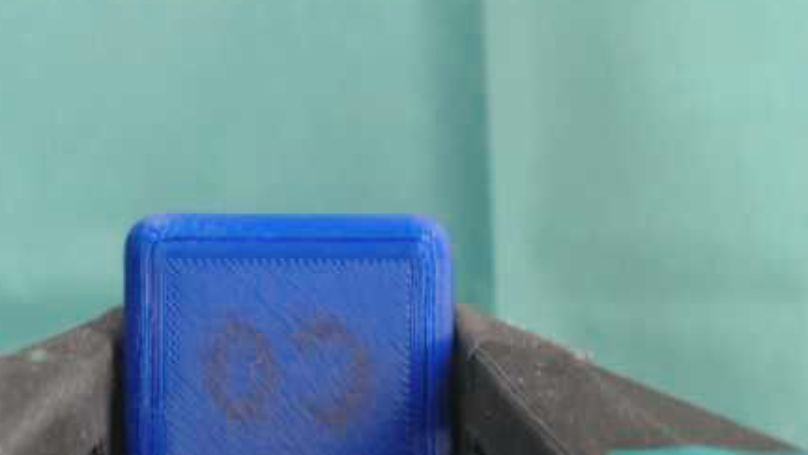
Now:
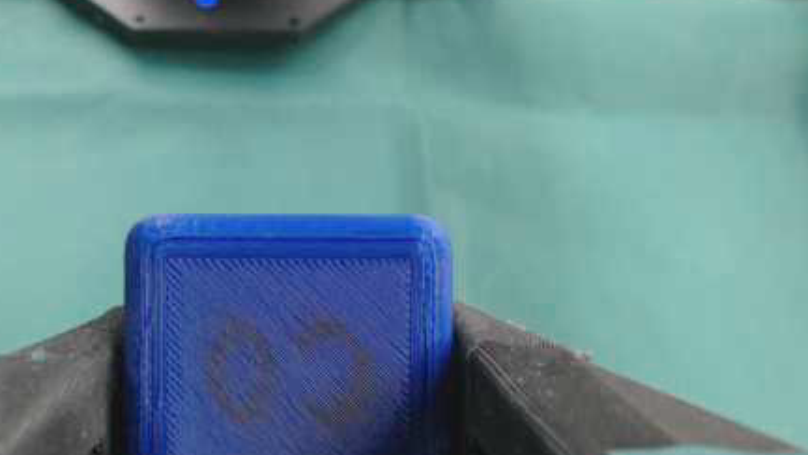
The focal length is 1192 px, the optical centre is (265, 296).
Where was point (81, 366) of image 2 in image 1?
on the gripper
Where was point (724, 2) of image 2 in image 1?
out of view
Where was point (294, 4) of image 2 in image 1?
out of view
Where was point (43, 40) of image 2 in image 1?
out of view
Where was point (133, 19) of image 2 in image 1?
out of view
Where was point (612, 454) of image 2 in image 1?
on the gripper
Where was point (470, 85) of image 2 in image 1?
out of view
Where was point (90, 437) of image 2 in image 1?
on the gripper
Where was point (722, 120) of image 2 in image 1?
out of view
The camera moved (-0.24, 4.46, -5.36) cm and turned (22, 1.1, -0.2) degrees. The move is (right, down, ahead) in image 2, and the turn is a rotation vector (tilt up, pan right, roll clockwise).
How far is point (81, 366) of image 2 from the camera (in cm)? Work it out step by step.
In image 1: it moves with the camera, so can't triangulate
Depth ~ 13.8 cm
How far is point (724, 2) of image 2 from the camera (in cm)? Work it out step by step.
In image 1: out of view, so can't triangulate
Depth ~ 62.8 cm
